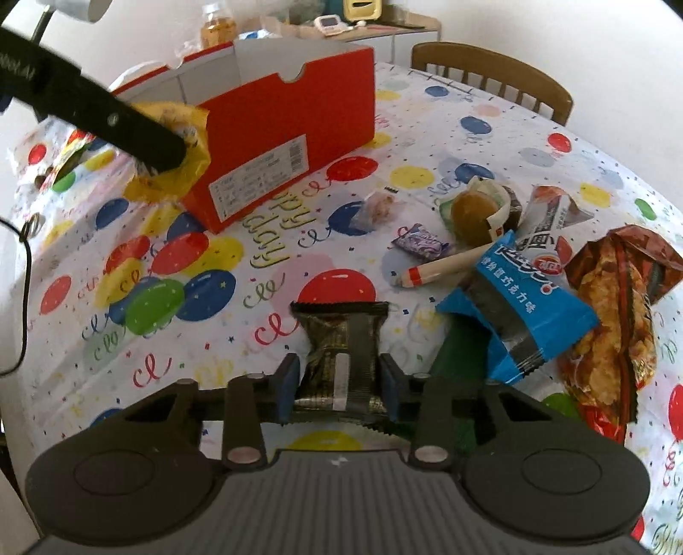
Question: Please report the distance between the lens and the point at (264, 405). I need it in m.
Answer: 0.086 meters

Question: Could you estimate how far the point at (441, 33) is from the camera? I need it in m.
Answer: 0.851 meters

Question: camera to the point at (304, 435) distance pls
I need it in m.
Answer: 0.152 meters

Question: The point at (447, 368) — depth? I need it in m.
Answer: 0.164 meters

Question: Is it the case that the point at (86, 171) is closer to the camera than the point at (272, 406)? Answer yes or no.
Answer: no

